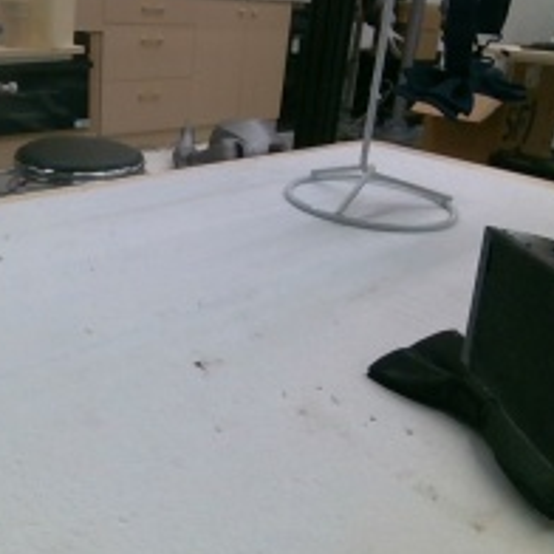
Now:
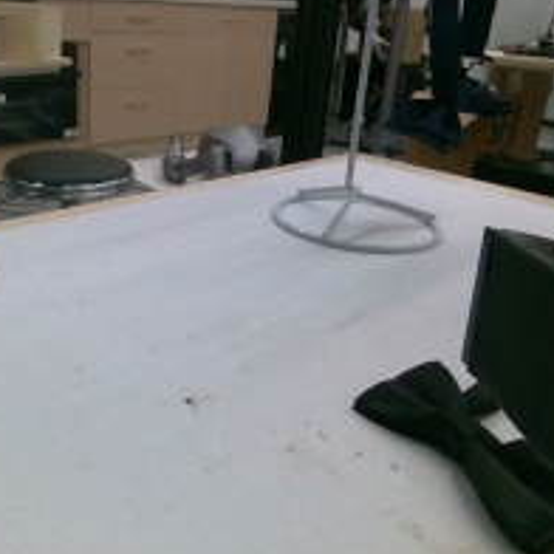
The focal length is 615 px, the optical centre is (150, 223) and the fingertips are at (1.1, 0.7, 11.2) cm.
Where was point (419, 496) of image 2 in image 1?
[435, 459]
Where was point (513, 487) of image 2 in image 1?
[531, 451]
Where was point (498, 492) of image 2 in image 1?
[516, 456]
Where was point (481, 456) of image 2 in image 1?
[500, 421]
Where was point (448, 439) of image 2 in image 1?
[464, 405]
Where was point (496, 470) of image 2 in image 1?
[514, 435]
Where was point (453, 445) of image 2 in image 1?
[470, 411]
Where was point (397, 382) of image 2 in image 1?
[412, 350]
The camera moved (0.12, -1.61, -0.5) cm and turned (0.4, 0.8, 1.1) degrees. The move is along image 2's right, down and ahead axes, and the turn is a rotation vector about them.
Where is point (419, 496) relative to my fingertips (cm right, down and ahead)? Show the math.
Same point in image 1: (435, 459)
Lens distortion: small
Corrected for the turn = (435, 459) rotated by (-0.4, -0.8, -1.1) degrees = (430, 457)
Disparity in y = 457 - 496 = -39 px
Pixels from centre = 457 - 223 = 234 px
Depth = (focal length × move down - pixels from centre × move ahead) / disparity = (615 × (-1.61) - 234 × (-0.5)) / (-39) = (-990.15 - (-117)) / (-39) = -873.15 / (-39) = 22.4 cm
Right of the camera ≈ 9.9 cm
Down from the camera ≈ 10.1 cm
From the fingertips = (right, down, depth) - fingertips = (9.9, 10.1, 22.4) - (1.1, 0.7, 11.2) = (8.8, 9.4, 11.2) cm
Between the fingers? no
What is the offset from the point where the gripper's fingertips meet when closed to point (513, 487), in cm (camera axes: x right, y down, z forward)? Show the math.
Same point in image 1: (531, 451)
Lens distortion: small
Corrected for the turn = (531, 451) rotated by (-0.4, -0.8, -1.1) degrees = (524, 447)
Disparity in y = 447 - 487 = -40 px
Pixels from centre = 447 - 223 = 224 px
Depth = (focal length × move down - pixels from centre × move ahead) / disparity = (615 × (-1.61) - 224 × (-0.5)) / (-40) = (-990.15 - (-112)) / (-40) = -878.15 / (-40) = 22.0 cm
Right of the camera ≈ 13.2 cm
Down from the camera ≈ 9.5 cm
From the fingertips = (right, down, depth) - fingertips = (13.2, 9.5, 22.0) - (1.1, 0.7, 11.2) = (12.1, 8.8, 10.8) cm
Between the fingers? no
